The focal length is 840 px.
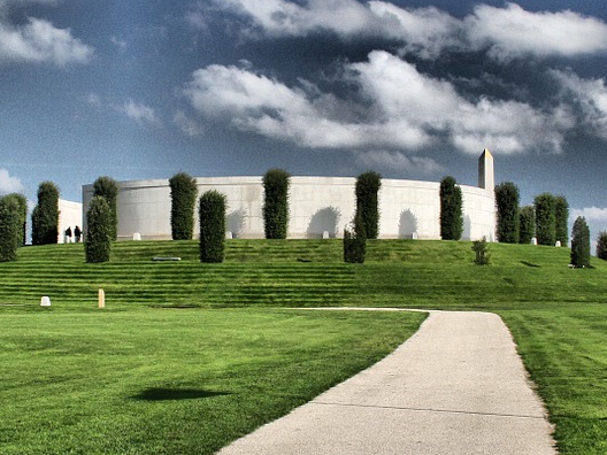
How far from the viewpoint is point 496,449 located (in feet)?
27.0

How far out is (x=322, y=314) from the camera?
34.3 metres

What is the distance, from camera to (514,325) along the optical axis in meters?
29.0

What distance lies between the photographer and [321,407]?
1071 centimetres

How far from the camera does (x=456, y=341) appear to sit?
21449mm

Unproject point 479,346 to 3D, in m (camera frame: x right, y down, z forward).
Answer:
(4.30, 2.93, 20.29)

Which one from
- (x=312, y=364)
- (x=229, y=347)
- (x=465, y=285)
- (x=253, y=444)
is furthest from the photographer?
(x=465, y=285)

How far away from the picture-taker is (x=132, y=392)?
11.9 meters

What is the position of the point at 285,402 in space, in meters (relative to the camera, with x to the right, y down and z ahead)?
(-0.24, 2.33, 10.99)

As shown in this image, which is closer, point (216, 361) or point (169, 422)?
point (169, 422)

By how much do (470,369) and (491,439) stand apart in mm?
6701

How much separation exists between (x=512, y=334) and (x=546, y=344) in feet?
9.26

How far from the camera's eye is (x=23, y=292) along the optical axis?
57.6 metres

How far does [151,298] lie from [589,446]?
4609 cm

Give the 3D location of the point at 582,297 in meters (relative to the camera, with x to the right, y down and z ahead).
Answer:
(19.01, 4.82, 56.80)

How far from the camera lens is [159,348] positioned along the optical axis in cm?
1876

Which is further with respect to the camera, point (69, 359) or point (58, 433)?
point (69, 359)

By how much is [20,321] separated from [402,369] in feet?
60.8

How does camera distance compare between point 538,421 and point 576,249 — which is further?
point 576,249

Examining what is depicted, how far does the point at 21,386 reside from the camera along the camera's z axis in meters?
12.5

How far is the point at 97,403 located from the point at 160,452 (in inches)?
125

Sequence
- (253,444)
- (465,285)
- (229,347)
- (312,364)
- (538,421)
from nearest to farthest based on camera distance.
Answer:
(253,444) < (538,421) < (312,364) < (229,347) < (465,285)

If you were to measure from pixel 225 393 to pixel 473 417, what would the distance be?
3559 millimetres
